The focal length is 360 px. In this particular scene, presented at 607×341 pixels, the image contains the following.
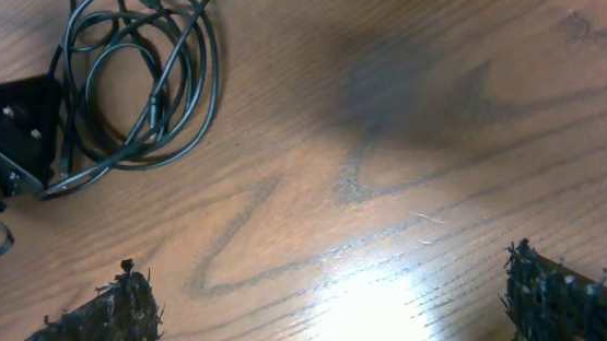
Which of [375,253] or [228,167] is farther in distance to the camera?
[228,167]

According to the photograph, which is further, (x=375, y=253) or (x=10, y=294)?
(x=10, y=294)

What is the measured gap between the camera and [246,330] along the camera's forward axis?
26.3 centimetres

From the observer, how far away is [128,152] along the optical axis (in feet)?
0.946

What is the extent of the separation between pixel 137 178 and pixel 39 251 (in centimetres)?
12.2

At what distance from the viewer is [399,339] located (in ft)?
0.754

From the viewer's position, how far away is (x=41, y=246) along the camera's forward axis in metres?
0.325

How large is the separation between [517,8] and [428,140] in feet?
0.326

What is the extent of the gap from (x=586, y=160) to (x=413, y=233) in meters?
0.110

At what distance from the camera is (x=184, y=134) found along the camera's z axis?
0.939ft

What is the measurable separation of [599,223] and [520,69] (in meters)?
0.103

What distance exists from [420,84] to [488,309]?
14.9cm

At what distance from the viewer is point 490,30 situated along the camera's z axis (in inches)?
8.68

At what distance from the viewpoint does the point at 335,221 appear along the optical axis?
0.808 feet

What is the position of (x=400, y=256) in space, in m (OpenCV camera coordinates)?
(0.065, 0.057, 0.232)

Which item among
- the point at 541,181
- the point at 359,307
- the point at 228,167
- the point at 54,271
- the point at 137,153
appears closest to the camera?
the point at 541,181

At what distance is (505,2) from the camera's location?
0.218 m

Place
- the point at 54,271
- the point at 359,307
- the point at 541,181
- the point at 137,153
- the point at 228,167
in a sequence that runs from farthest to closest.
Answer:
1. the point at 54,271
2. the point at 137,153
3. the point at 228,167
4. the point at 359,307
5. the point at 541,181

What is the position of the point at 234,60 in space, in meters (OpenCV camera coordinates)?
(-0.053, -0.085, 0.276)

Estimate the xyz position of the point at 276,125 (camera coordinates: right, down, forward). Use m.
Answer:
(-0.020, -0.033, 0.263)

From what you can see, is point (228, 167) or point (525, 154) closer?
point (525, 154)

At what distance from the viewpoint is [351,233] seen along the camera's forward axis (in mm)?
242

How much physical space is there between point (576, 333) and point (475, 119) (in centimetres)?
18.0
